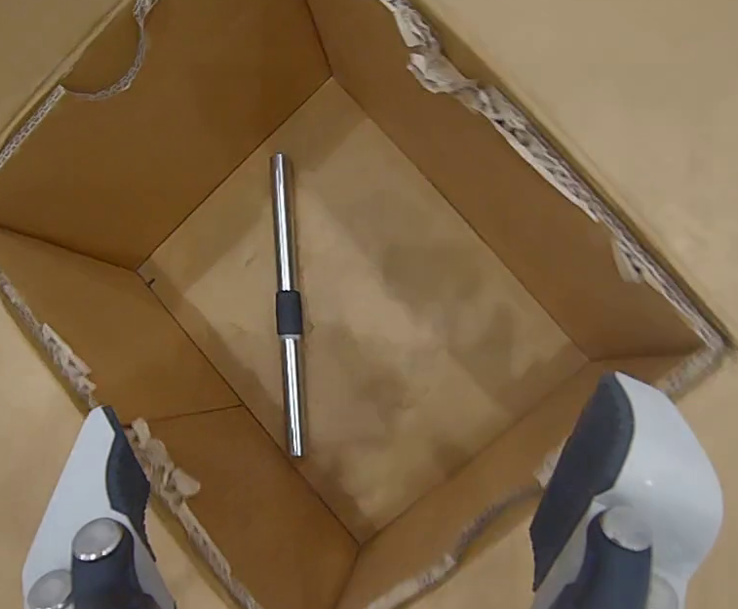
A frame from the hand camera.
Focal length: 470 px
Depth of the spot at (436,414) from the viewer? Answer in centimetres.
34.5 centimetres
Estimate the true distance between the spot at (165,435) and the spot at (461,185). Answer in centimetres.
23.0 centimetres
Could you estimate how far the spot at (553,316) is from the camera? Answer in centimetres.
33.7 centimetres
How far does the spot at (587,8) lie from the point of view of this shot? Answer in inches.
7.4 inches
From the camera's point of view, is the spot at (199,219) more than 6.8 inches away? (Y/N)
Y
